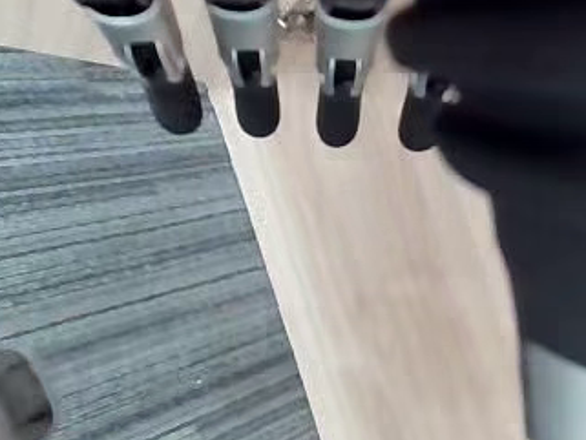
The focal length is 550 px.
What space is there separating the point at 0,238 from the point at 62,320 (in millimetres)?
81

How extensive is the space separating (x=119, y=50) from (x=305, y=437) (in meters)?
0.482

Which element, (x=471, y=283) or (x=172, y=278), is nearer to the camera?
(x=172, y=278)

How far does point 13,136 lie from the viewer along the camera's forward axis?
491mm

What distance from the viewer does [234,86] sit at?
0.156m

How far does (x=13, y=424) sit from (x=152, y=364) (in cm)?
41.3

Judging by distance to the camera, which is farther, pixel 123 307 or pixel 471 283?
pixel 471 283

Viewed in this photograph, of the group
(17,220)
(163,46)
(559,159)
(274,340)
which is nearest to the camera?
(559,159)

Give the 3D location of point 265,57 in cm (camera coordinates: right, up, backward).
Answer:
(-0.7, 4.2, -14.3)

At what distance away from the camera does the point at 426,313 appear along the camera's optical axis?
0.559 metres

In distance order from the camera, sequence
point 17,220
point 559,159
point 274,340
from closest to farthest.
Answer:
point 559,159, point 17,220, point 274,340

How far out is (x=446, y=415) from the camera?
53.6 centimetres

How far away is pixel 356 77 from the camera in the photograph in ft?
0.434

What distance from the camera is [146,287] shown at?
50.6 cm

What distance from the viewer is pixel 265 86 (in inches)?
6.11

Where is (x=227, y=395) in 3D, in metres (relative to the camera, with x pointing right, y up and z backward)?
(-0.060, -0.162, -0.513)

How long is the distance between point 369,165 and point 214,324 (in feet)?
0.739

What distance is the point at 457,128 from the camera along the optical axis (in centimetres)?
5.5

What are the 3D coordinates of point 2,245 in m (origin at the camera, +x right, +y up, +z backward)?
(-0.231, -0.021, -0.463)

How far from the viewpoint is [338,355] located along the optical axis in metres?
0.500

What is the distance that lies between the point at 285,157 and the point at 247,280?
12.8 centimetres

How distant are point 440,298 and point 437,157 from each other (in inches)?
6.49

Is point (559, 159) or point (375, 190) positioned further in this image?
point (375, 190)
